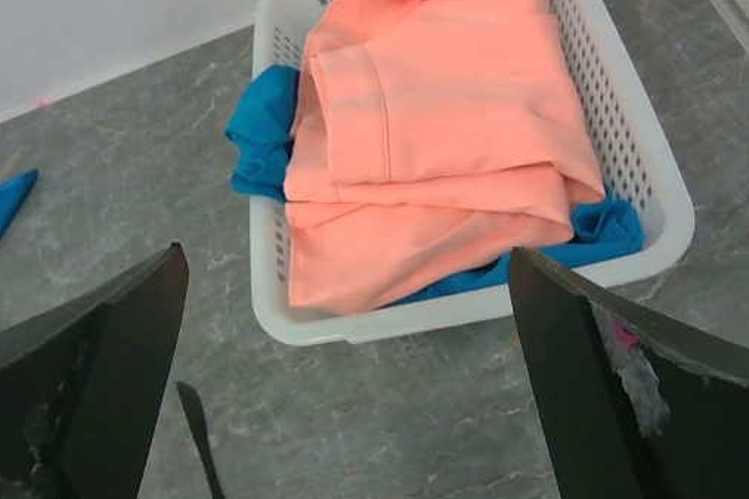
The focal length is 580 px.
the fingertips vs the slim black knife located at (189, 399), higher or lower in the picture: higher
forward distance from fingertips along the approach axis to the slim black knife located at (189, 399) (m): 0.088
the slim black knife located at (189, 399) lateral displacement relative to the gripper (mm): left 131
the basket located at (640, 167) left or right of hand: right
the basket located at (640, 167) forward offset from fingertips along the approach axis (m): 0.143
